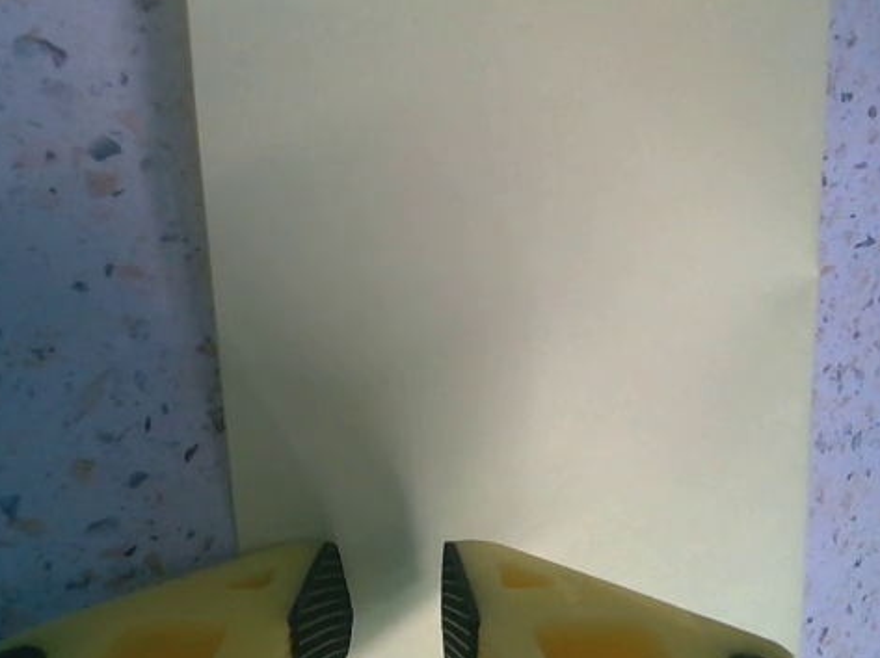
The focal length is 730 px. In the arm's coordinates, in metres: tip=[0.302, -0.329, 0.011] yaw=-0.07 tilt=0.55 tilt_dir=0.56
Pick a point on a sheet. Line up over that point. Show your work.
Sheet: at (523, 197)
Going straight down, the gripper lands at: (373, 564)
Error right in the image ≈ 0.022 m
Error up in the image ≈ 0.048 m
Image right, in the arm's axes = (cos(yaw), sin(yaw)) = (cos(-0.07), sin(-0.07)) = (0.998, -0.070)
Image up, in the arm's axes = (-sin(yaw), cos(yaw)) = (0.070, 0.998)
Move = error right * image right + error up * image up = 0.022 * (0.998, -0.070) + 0.048 * (0.070, 0.998) = (0.025, 0.046) m
Target = tip + move = (0.302, -0.329) + (0.025, 0.046) = (0.327, -0.283) m
Length of the move = sqrt(0.025^2 + 0.046^2) = 0.052 m
Lined up already (within 0.02 m)? 0.052 >= 0.02, so no
